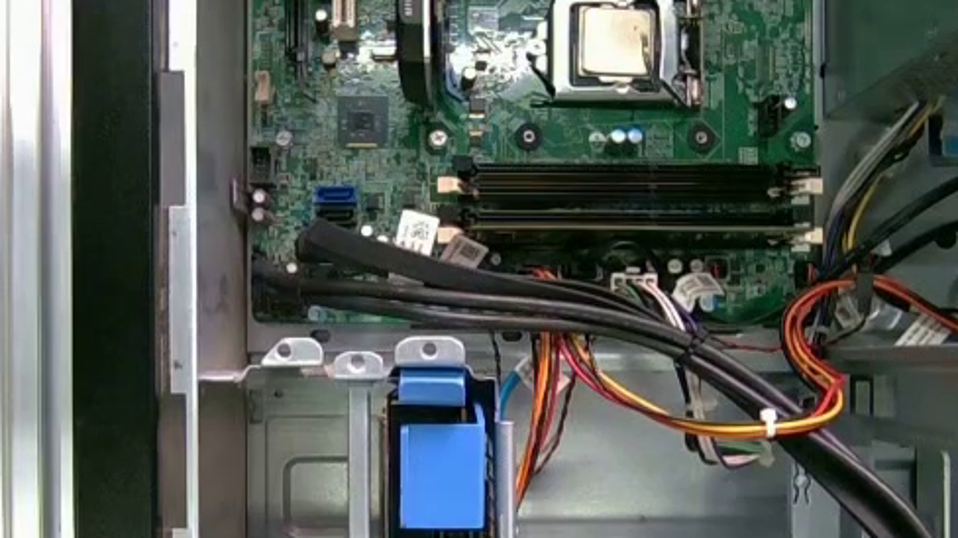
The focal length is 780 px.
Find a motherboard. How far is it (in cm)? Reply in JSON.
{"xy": [513, 79], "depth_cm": 33.3}
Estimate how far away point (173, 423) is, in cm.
18.2
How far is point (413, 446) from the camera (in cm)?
19.4
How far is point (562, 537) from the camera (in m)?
0.351
